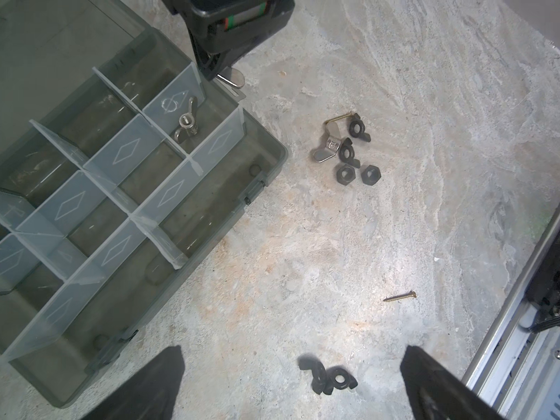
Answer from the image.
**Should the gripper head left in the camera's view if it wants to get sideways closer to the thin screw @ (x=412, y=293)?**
no

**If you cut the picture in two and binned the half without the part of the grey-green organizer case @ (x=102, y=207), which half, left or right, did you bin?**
right

